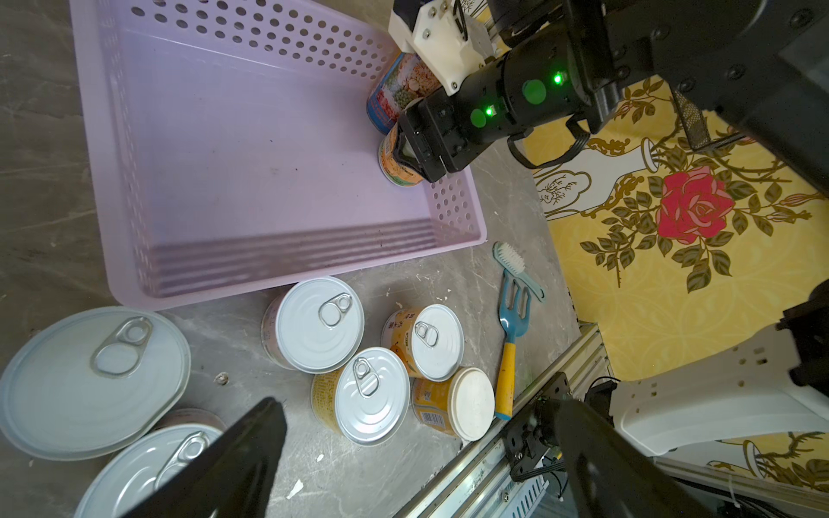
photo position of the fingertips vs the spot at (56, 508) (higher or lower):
higher
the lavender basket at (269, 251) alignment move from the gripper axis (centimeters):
left 14.6, down 4.1
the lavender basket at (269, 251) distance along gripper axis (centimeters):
19.5
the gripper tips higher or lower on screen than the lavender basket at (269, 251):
lower
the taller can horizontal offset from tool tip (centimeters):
left 2.7
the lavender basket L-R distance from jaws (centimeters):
left 14.6
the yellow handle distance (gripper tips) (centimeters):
39.7
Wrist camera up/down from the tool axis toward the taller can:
up
